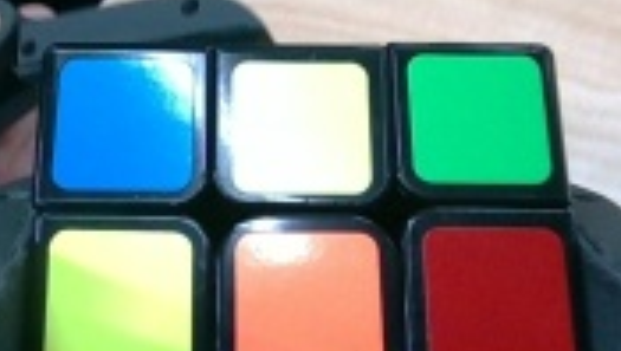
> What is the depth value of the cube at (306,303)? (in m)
0.083 m
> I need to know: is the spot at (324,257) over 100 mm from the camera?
No
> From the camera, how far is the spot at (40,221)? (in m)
0.081 m
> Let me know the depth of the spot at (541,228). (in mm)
89 mm
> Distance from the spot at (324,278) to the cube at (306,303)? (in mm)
3 mm
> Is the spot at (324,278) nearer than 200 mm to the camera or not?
Yes
